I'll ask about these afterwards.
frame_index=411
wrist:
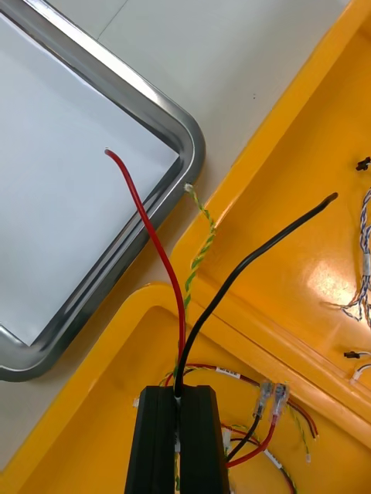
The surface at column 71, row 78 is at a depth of 259 mm.
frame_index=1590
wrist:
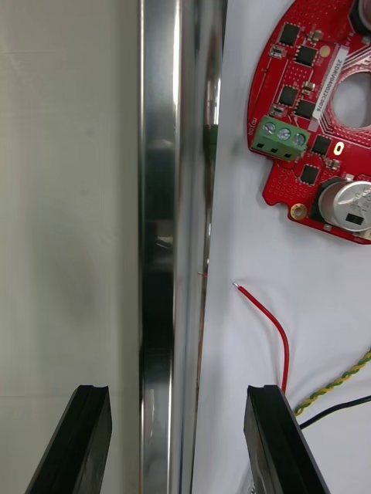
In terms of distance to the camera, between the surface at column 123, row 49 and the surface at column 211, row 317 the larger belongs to the surface at column 211, row 317.
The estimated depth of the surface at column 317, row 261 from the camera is 122 mm.
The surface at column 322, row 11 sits 98 mm from the camera.
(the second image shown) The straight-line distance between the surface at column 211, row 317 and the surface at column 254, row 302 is 19 mm.
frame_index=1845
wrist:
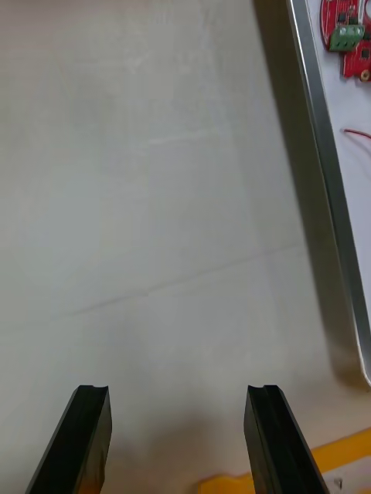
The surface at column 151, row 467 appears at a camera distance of 233 mm.
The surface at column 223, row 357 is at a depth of 226 mm.
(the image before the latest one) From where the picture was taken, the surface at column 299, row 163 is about 108 mm away.
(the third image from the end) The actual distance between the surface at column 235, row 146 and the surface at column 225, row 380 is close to 214 mm.
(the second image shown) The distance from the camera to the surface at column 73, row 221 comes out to 114 mm.
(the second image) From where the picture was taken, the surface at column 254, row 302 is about 124 mm away.
